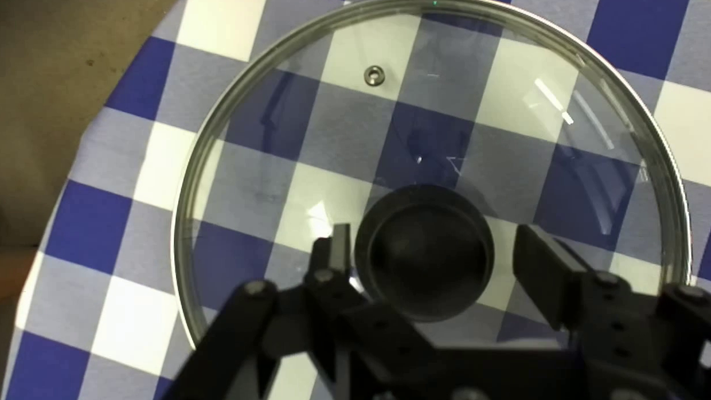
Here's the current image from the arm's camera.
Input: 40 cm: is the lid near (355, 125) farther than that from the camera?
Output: no
